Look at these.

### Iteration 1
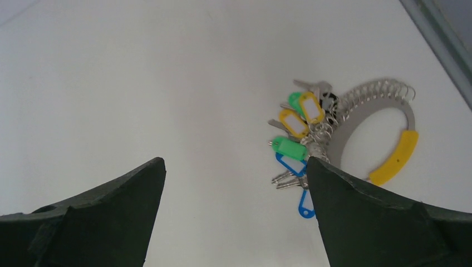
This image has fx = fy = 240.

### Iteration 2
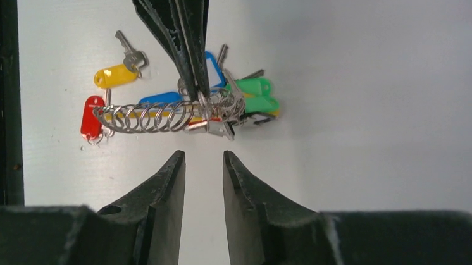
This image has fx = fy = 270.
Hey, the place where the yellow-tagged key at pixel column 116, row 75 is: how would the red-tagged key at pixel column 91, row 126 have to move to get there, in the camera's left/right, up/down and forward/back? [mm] right 26, up 55, forward 2
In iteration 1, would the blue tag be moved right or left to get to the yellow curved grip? right
